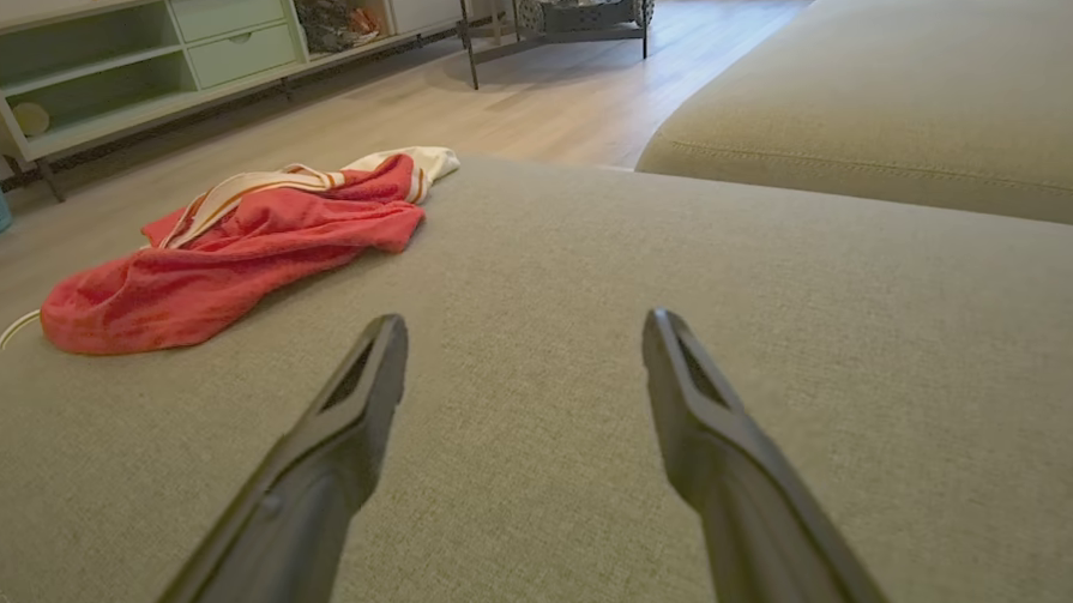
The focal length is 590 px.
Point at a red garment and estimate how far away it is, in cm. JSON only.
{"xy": [160, 299], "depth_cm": 35.9}
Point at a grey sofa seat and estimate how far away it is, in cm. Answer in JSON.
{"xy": [1001, 373], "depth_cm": 23.9}
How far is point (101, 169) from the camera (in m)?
2.013
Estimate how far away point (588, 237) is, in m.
0.387
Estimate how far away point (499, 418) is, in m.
0.261
